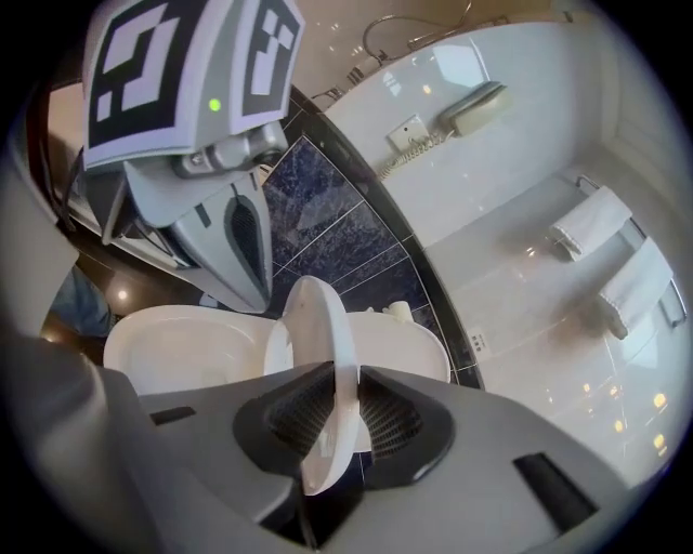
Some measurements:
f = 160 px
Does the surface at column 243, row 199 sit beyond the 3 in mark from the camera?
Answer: yep
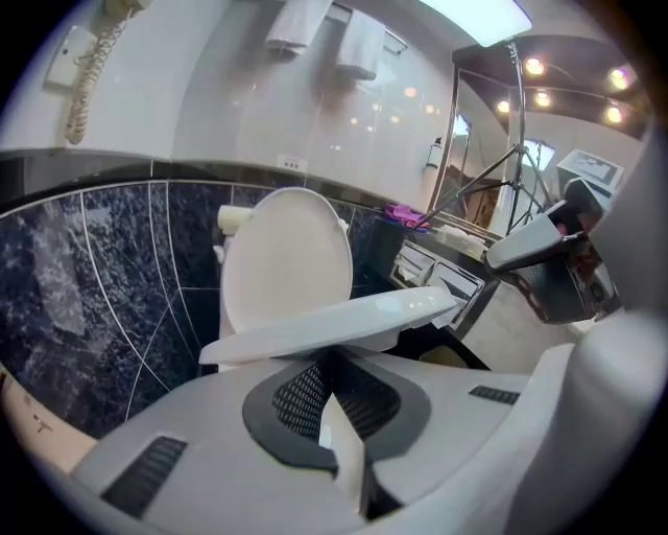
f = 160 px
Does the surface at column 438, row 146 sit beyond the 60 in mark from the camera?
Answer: nope
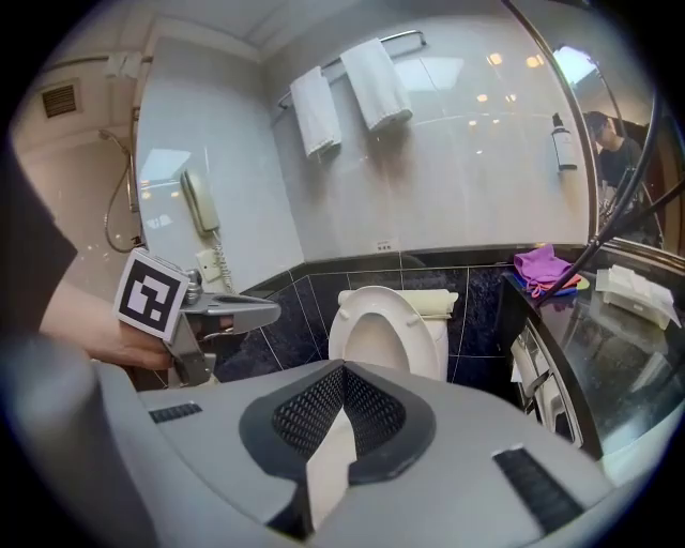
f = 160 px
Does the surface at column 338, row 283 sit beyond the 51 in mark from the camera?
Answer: nope
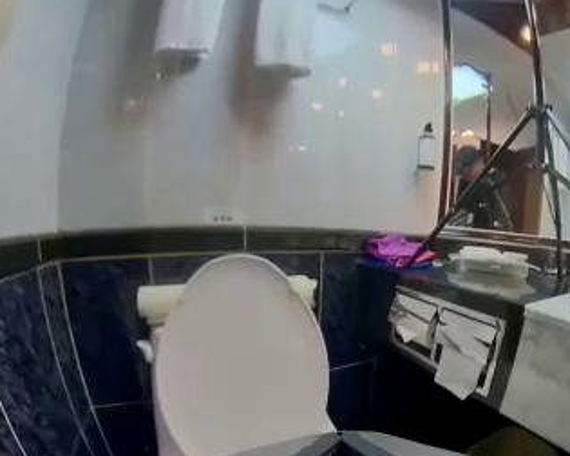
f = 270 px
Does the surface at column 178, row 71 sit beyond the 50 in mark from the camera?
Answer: nope
